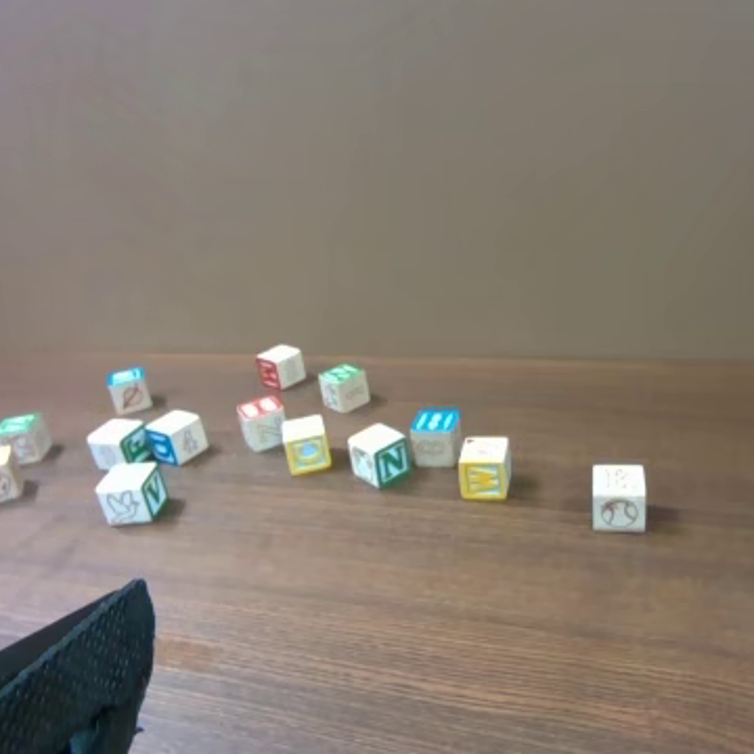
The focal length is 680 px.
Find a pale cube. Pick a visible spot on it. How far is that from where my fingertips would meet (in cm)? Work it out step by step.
Where the fingertips would meet: pixel (480, 624), depth ~ 9.5 cm
Pale cube: pixel (616, 478), depth ~ 40.2 cm
Ahead = object depth - fingertip depth = 40.2 - 9.5 = 30.7 cm
Right of the fingertips ~ 8.0 cm
Down from the fingertips ~ 2.6 cm
Straight-line distance = sqrt(ahead**2 + right**2 + down**2) = sqrt(30.7**2 + 8.0**2 + 2.6**2) = 31.8 cm
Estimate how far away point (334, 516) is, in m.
0.442
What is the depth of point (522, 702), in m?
0.302
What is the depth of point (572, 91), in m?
0.547
